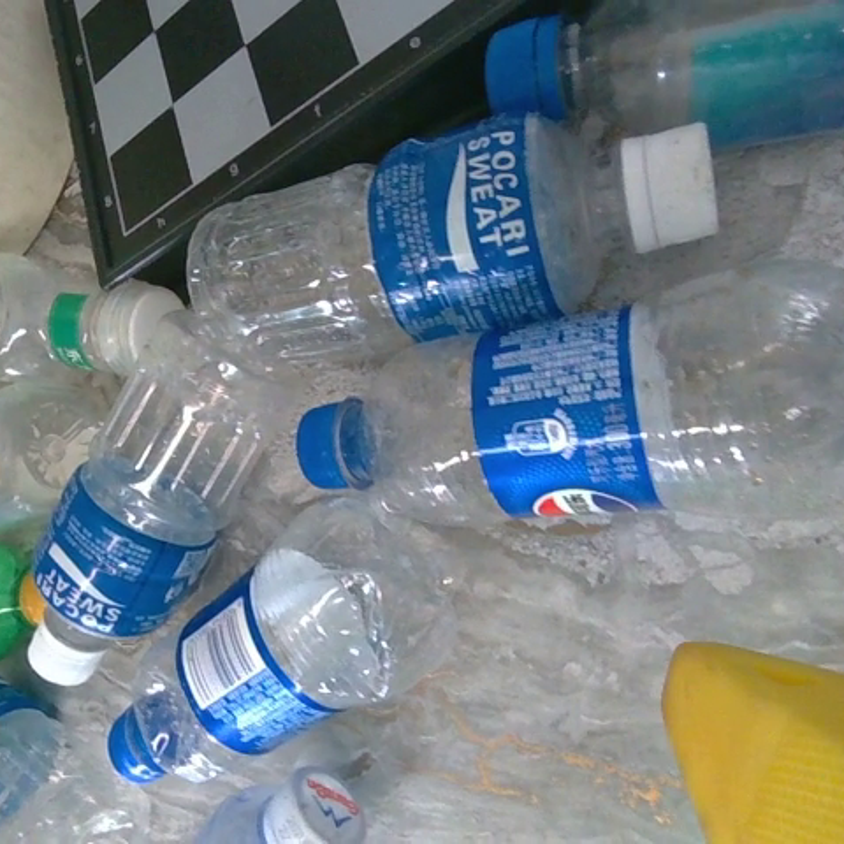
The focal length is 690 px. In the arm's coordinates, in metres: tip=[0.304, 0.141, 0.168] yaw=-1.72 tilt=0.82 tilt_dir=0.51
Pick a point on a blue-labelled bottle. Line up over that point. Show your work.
Blue-labelled bottle: pixel (484, 227)
Where the gripper would land: (586, 597)
Error right in the picture: about -0.003 m
Error up in the picture: about 0.101 m
Picture right, in the arm's axes = (cos(yaw), sin(yaw)) = (cos(-1.72), sin(-1.72)) = (-0.149, -0.989)
Picture up, in the arm's axes = (-sin(yaw), cos(yaw)) = (0.989, -0.149)
Move = error right * picture right + error up * picture up = -0.003 * (-0.149, -0.989) + 0.101 * (0.989, -0.149) = (0.100, -0.012) m
Goal = tip + move = (0.304, 0.141) + (0.100, -0.012) = (0.404, 0.129) m
Length of the move = sqrt(0.100^2 + (-0.012)^2) = 0.101 m
Lined up to begin with (within 0.02 m)? 0.101 >= 0.02, so no
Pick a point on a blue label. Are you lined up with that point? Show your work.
Blue label: pixel (554, 417)
Where the gripper would land: (586, 597)
Error right in the picture: about 0.009 m (as if seen from straight overhead; perspective puts the point's pixel left of the landing spot)
Error up in the picture: about 0.049 m
Picture right, in the arm's axes = (cos(yaw), sin(yaw)) = (cos(-1.72), sin(-1.72)) = (-0.149, -0.989)
Picture up, in the arm's axes = (-sin(yaw), cos(yaw)) = (0.989, -0.149)
Move = error right * picture right + error up * picture up = 0.009 * (-0.149, -0.989) + 0.049 * (0.989, -0.149) = (0.047, -0.016) m
Goal = tip + move = (0.304, 0.141) + (0.047, -0.016) = (0.351, 0.125) m
Length of the move = sqrt(0.047^2 + (-0.016)^2) = 0.050 m
Lined up (within 0.02 m)? 0.050 >= 0.02, so no
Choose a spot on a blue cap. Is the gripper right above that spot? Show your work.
Blue cap: pixel (523, 53)
Where the gripper would land: (586, 597)
Error right in the picture: about 0.006 m (as if seen from straight overhead; perspective puts the point's pixel left of the landing spot)
Error up in the picture: about 0.160 m
Picture right, in the arm's axes = (cos(yaw), sin(yaw)) = (cos(-1.72), sin(-1.72)) = (-0.149, -0.989)
Picture up, in the arm's axes = (-sin(yaw), cos(yaw)) = (0.989, -0.149)
Move = error right * picture right + error up * picture up = 0.006 * (-0.149, -0.989) + 0.160 * (0.989, -0.149) = (0.157, -0.030) m
Goal = tip + move = (0.304, 0.141) + (0.157, -0.030) = (0.461, 0.111) m
Length of the move = sqrt(0.157^2 + (-0.030)^2) = 0.160 m
Lined up (within 0.02 m)? 0.160 >= 0.02, so no
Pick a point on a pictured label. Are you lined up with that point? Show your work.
Pictured label: pixel (456, 250)
Where the gripper would land: (586, 597)
Error right in the picture: about -0.013 m
Error up in the picture: about 0.097 m
Picture right, in the arm's axes = (cos(yaw), sin(yaw)) = (cos(-1.72), sin(-1.72)) = (-0.149, -0.989)
Picture up, in the arm's axes = (-sin(yaw), cos(yaw)) = (0.989, -0.149)
Move = error right * picture right + error up * picture up = -0.013 * (-0.149, -0.989) + 0.097 * (0.989, -0.149) = (0.098, -0.002) m
Goal = tip + move = (0.304, 0.141) + (0.098, -0.002) = (0.402, 0.139) m
Length of the move = sqrt(0.098^2 + (-0.002)^2) = 0.098 m
Lined up (within 0.02 m)? 0.098 >= 0.02, so no
